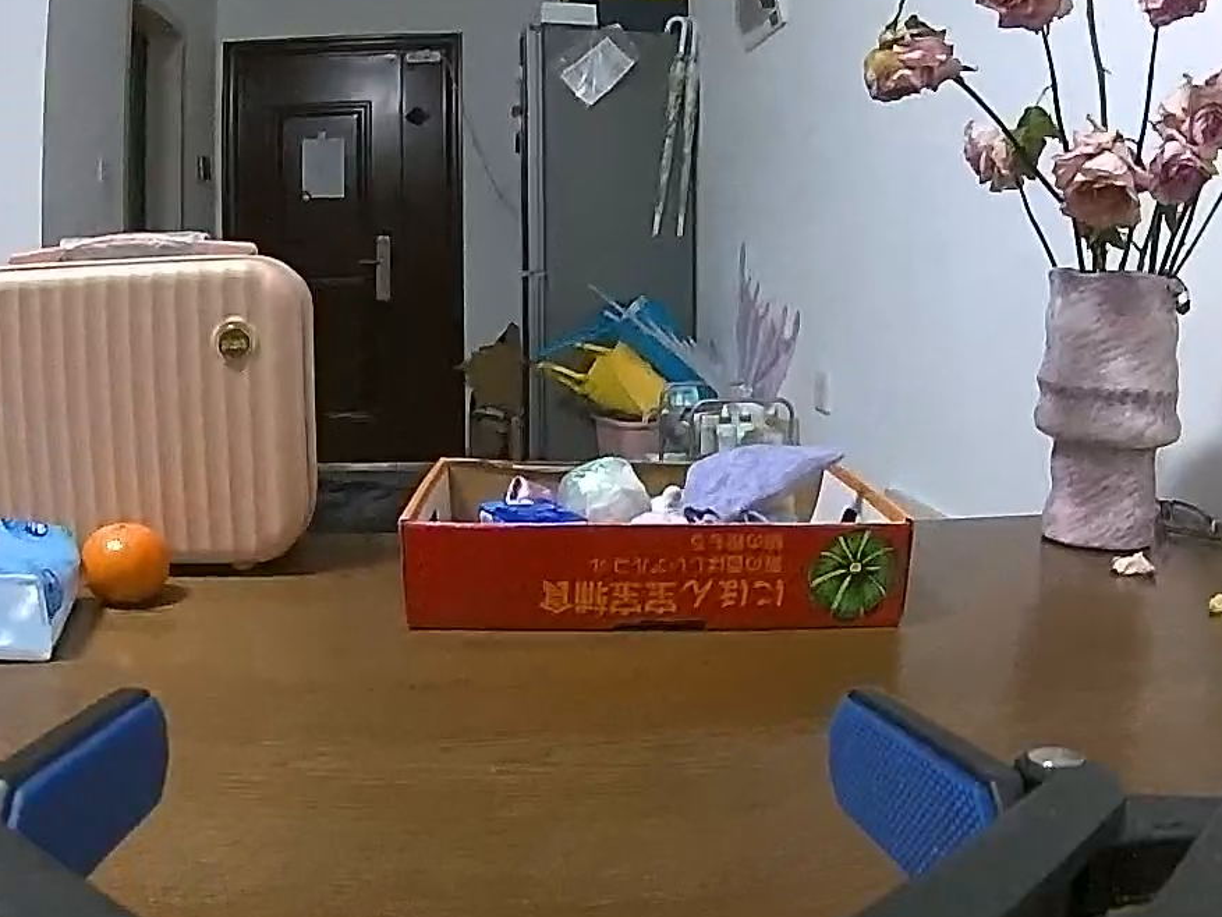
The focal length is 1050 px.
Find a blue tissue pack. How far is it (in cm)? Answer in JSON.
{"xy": [0, 583], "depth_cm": 57.7}
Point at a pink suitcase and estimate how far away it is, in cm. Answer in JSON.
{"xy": [131, 388], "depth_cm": 75.0}
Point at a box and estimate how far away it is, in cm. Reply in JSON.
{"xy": [836, 570], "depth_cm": 64.5}
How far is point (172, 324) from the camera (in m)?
0.746
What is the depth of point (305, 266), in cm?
504.0
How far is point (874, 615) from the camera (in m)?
0.649
